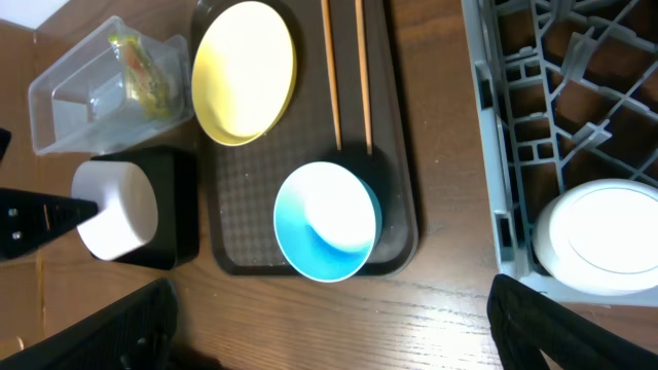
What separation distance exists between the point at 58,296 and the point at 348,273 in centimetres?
81.7

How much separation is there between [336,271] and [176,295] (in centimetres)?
33.5

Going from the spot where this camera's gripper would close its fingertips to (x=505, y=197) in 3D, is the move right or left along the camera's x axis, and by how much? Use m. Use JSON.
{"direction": "right", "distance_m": 0.110}

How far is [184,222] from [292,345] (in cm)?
23.2

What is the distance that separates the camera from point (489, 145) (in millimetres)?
205

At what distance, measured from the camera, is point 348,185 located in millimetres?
355

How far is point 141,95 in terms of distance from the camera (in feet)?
1.531

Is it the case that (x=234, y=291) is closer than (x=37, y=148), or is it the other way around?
(x=234, y=291)

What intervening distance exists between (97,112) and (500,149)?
28.86 inches

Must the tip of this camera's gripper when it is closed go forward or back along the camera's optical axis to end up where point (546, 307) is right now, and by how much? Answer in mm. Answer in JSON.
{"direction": "back", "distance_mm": 22}

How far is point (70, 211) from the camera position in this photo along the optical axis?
327 mm

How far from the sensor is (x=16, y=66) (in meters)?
0.834

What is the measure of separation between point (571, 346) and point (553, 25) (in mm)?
286

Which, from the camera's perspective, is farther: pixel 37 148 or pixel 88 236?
pixel 37 148

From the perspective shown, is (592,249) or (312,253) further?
(312,253)

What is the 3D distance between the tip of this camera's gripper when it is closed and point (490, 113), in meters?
0.169

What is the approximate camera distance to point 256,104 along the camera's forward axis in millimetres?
438

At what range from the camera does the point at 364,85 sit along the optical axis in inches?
13.88

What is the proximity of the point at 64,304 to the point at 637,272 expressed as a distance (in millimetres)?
994

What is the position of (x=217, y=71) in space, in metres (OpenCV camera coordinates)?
(-0.155, -0.160, 0.475)

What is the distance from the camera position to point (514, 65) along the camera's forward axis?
0.272 meters

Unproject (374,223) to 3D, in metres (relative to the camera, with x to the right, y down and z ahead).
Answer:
(0.045, 0.037, 0.308)

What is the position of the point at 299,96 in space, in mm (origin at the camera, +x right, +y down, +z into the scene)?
(-31, -105, 402)

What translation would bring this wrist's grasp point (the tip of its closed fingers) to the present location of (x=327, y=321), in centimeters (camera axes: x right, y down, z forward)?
(0.2, 12.5, 29.2)

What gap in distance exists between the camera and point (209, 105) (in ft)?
1.580

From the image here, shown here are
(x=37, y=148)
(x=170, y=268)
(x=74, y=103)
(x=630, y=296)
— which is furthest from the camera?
(x=74, y=103)

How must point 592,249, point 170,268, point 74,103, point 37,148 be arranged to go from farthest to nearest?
point 74,103
point 37,148
point 170,268
point 592,249
